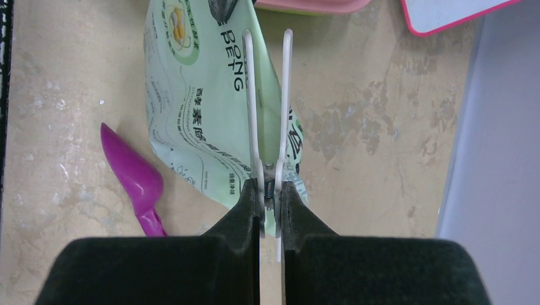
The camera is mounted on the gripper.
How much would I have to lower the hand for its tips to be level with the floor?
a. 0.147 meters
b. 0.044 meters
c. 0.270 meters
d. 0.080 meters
c
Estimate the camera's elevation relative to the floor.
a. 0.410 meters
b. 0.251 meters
a
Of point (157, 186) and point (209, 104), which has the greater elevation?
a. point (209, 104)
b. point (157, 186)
a
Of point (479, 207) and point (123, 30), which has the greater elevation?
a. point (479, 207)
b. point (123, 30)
a
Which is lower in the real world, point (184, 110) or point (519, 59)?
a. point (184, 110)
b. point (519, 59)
b
